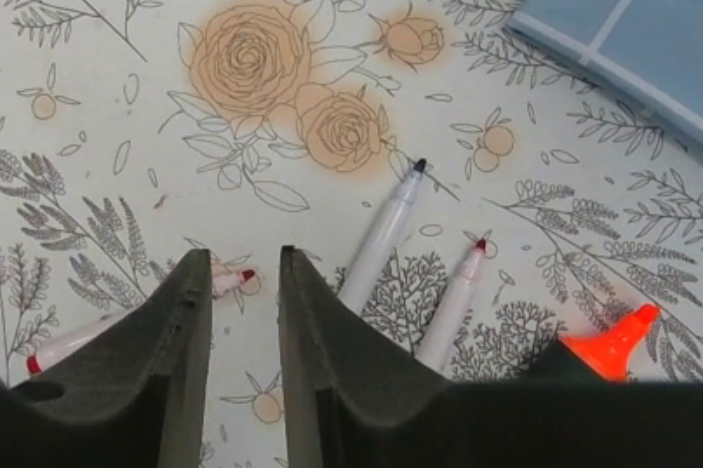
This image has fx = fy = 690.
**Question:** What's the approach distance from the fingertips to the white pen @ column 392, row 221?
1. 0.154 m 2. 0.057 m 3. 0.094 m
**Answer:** 2

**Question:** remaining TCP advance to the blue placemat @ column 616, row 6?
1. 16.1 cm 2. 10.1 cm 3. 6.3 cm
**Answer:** 2

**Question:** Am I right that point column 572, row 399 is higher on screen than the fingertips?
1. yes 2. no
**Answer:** 2

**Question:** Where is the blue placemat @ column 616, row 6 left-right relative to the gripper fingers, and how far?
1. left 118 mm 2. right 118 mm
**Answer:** 2

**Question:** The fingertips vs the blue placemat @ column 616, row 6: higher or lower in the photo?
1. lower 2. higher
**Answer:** 1

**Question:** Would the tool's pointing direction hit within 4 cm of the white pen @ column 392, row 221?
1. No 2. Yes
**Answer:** 1

